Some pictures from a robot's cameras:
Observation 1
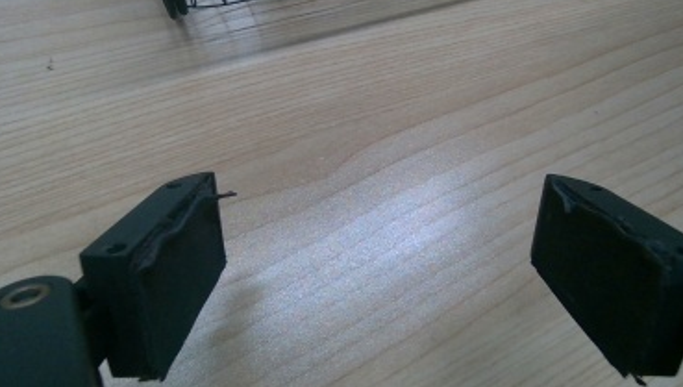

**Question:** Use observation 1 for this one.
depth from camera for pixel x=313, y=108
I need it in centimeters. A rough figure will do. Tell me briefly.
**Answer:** Roughly 16 cm from the viewpoint.

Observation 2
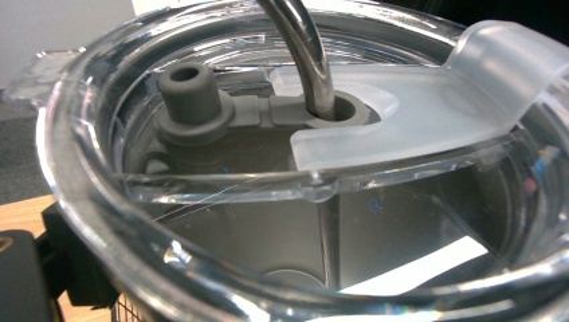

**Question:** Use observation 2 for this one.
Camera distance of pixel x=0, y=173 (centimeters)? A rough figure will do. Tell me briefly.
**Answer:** It's roughly 108 cm from the lens.

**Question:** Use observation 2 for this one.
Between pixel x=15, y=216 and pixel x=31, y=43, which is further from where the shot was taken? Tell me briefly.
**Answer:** My answer is pixel x=31, y=43.

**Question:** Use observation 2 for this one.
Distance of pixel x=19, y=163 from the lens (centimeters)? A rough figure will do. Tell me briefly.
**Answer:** Looks like 112 cm.

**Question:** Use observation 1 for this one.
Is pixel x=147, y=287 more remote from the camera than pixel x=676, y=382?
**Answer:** no

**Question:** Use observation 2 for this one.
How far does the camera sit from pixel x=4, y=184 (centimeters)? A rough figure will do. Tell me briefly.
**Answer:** 105 cm or so.

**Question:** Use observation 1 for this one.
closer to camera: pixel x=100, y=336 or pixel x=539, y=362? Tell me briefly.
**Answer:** Pixel x=100, y=336 is nearer.

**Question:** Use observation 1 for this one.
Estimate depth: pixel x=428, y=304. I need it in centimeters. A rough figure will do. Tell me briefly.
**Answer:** 12 cm from the camera.

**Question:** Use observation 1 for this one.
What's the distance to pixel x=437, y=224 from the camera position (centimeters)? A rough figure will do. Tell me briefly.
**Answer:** 14 cm or so.

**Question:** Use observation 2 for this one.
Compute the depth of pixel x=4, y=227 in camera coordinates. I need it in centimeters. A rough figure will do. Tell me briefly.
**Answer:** I'd estimate 29 cm.

